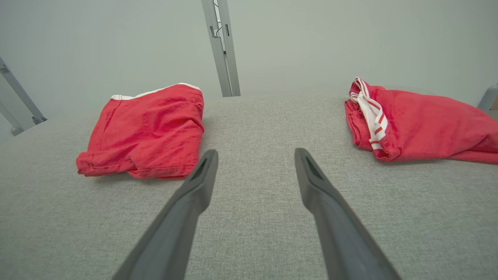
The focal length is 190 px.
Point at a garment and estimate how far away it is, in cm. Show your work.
Pixel: (151, 124)
Endpoints: (92, 131), (204, 131)
Span in the image = 204 - 92 = 112 px
Physical span ≈ 16.4 cm
Distance from the camera = focal length * physical span / span in the image = 190 * 16.4 / 112 = 27.8 cm
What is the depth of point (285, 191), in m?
0.215
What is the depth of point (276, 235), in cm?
18.1
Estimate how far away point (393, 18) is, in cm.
58.0
